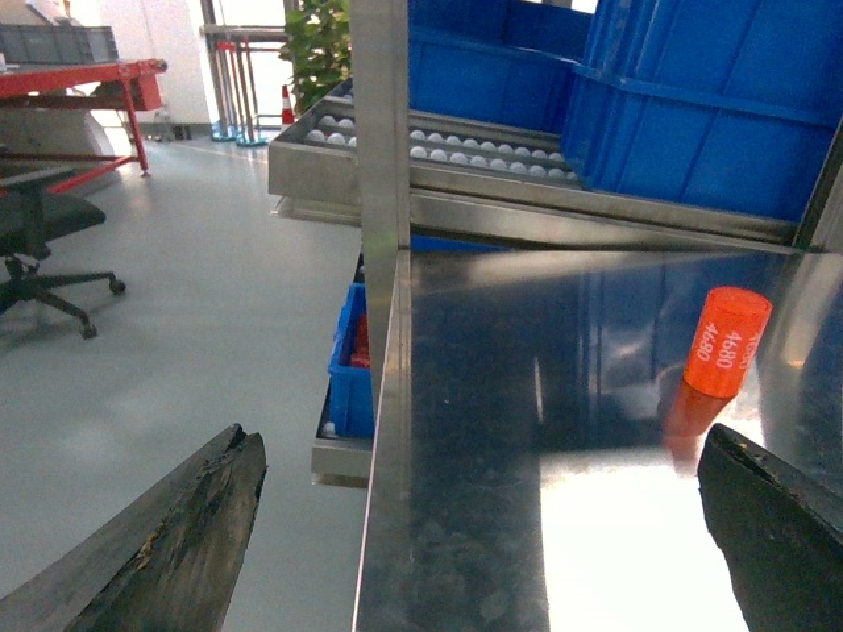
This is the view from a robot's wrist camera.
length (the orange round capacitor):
9.2 cm
